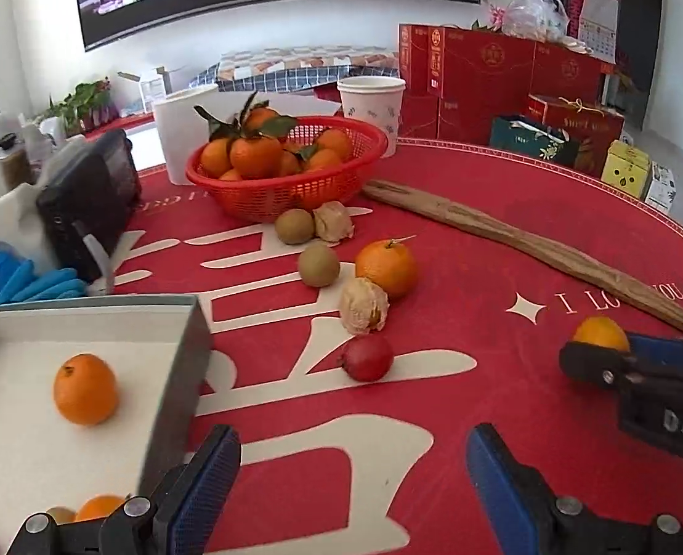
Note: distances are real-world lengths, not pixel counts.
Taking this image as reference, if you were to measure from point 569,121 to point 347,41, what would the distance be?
41.53 inches

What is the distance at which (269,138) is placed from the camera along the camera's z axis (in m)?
0.275

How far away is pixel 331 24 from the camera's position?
4.924ft

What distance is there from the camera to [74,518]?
103mm

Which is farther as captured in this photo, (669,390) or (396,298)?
(396,298)

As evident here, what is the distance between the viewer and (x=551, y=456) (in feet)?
0.454

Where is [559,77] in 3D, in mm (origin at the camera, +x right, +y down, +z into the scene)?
(872, -864, 1216)

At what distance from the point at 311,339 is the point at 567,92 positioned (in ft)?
5.418

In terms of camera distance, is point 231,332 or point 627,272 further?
point 627,272

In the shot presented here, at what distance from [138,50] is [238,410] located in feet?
6.255

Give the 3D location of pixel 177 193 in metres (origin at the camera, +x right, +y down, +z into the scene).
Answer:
(-0.173, -0.094, 0.371)

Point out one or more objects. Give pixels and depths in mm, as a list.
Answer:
- grey-walled white tray (183,355): 159 mm

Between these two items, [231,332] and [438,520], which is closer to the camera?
[438,520]

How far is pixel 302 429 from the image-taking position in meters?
0.160

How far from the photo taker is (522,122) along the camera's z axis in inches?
45.75

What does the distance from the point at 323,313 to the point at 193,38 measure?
1.795 metres

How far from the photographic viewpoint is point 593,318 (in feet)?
0.527

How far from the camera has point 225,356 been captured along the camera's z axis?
0.196 metres
